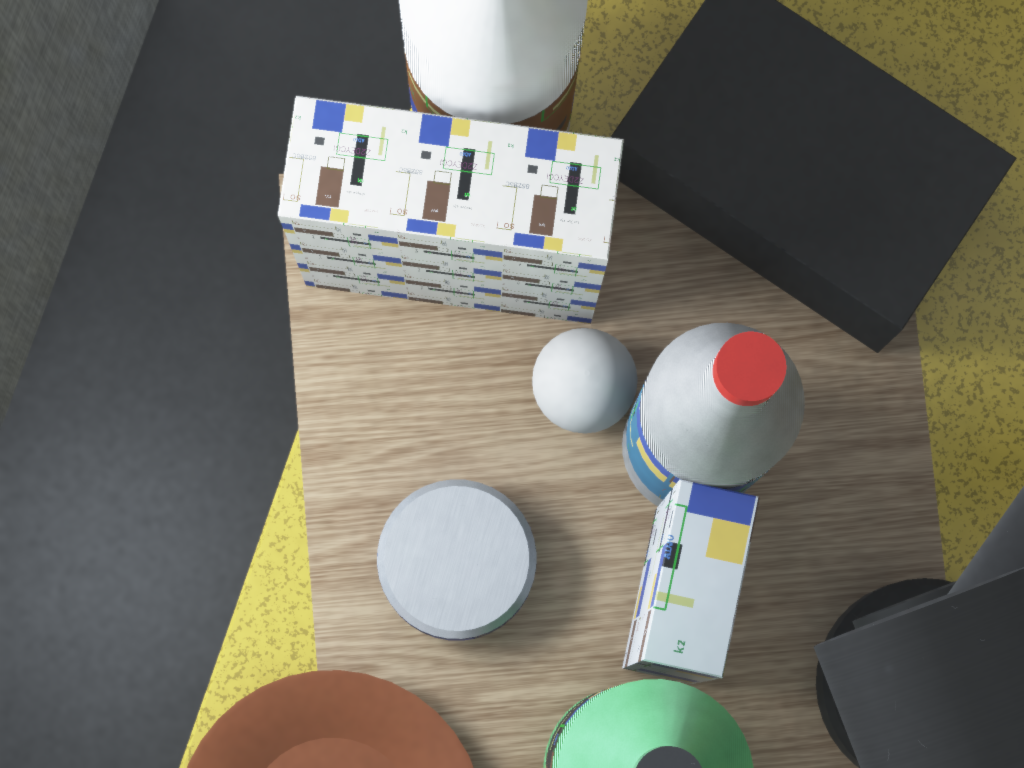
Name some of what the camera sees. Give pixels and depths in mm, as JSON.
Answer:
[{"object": "can", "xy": [456, 559], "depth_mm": 1290}, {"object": "ball", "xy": [584, 380], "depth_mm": 1283}]

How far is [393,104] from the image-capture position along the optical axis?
2097 millimetres

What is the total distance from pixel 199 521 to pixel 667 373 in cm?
97.7

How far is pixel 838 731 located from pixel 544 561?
18.2 cm

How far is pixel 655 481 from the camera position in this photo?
4.089 feet

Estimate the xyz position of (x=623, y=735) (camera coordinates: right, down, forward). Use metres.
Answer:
(0.048, 0.151, 1.048)

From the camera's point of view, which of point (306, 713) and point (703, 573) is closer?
point (703, 573)

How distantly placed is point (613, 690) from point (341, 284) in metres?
0.336

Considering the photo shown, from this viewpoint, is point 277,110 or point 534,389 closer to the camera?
point 534,389

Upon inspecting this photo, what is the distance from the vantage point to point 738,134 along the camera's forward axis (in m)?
1.277

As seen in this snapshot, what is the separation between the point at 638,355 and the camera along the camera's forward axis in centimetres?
134.2

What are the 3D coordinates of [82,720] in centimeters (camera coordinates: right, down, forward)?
(-35.7, 28.0, 202.1)

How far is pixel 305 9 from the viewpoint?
210.8cm

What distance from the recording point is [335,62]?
2102 mm

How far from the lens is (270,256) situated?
2078 millimetres

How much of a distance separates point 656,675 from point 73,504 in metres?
0.863

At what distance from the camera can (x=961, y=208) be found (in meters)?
1.273
